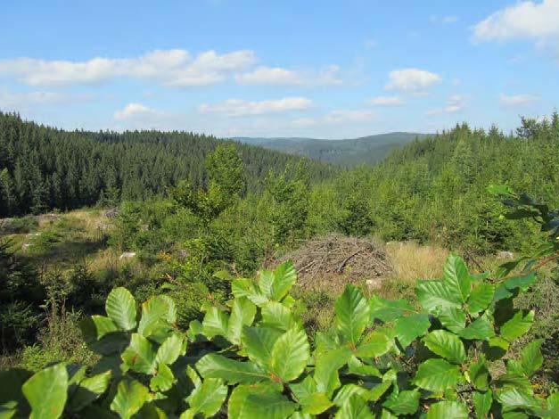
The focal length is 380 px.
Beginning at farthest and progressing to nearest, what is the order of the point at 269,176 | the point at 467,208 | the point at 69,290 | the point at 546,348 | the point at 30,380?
the point at 269,176 → the point at 467,208 → the point at 69,290 → the point at 546,348 → the point at 30,380

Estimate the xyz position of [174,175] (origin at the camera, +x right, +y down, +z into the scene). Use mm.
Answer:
(-20551, -6694, 74195)

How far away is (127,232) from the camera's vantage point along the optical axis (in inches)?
723

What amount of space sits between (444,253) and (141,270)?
9.79m

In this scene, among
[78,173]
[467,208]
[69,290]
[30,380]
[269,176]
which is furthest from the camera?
[78,173]

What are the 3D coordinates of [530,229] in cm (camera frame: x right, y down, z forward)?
(785, 63, 1183)

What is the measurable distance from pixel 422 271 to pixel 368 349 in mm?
7426

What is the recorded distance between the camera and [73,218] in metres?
30.7

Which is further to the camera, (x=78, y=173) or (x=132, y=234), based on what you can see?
(x=78, y=173)

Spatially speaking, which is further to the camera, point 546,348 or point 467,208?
point 467,208

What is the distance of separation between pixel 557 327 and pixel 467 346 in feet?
9.22

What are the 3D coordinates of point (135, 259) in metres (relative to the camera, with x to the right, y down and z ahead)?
(-5.90, 2.07, 15.62)

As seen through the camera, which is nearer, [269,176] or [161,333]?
[161,333]

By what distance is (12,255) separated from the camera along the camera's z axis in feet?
25.1

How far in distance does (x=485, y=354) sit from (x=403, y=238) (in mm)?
14870

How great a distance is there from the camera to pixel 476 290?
2.39 ft

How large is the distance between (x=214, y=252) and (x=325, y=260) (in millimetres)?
2703

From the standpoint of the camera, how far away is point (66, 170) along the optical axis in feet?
189

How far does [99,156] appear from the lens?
67921 mm

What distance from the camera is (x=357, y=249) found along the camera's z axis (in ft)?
28.7

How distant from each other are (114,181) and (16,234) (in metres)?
39.8

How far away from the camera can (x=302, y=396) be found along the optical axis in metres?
0.62

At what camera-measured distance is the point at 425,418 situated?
26.4 inches
